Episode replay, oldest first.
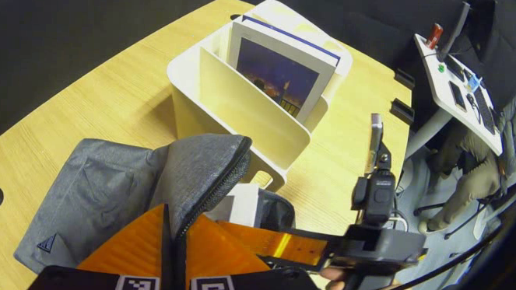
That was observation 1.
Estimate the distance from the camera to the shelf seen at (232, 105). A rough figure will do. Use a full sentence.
From the lens, the shelf seen at (232, 105) is about 46 centimeters away.
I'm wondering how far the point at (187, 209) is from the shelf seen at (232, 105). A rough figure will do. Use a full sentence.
From the shelf seen at (232, 105) to the point at (187, 209) it is 36 centimeters.
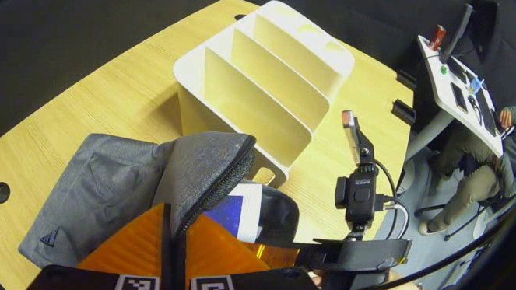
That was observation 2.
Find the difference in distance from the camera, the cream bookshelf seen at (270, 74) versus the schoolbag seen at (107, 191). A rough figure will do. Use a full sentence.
Subtracting the depth of the schoolbag seen at (107, 191) from that of the cream bookshelf seen at (270, 74) gives 12 centimeters.
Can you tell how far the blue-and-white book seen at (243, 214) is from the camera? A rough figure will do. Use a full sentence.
The range from the camera to the blue-and-white book seen at (243, 214) is 19 centimeters.
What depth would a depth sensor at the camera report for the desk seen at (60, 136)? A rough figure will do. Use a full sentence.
The camera's distance to the desk seen at (60, 136) comes out to 40 centimeters.
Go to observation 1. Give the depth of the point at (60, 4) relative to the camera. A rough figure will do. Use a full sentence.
The point at (60, 4) lies at roughly 26 centimeters from the camera.
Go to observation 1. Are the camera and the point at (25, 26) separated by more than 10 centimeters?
Yes.
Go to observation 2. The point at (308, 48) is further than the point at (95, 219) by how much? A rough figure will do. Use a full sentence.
The extra depth of the point at (308, 48) over the point at (95, 219) is 16 centimeters.
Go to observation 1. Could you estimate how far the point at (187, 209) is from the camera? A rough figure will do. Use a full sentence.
Looking through the camera, the point at (187, 209) is about 13 centimeters away.
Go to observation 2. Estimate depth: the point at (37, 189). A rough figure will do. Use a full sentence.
The point at (37, 189) sits 33 centimeters from the camera.
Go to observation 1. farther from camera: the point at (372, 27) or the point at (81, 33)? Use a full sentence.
Of the point at (372, 27) and the point at (81, 33), the one sitting further away is the point at (372, 27).
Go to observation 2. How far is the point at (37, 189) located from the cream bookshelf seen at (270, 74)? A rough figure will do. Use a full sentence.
Between the point at (37, 189) and the cream bookshelf seen at (270, 74), the distance is 53 centimeters.
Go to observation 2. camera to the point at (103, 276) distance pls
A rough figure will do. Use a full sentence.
The z-distance from the camera to the point at (103, 276) is 6 centimeters.
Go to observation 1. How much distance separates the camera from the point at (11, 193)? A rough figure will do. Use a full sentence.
By my estimate, the point at (11, 193) is 30 centimeters from the camera.
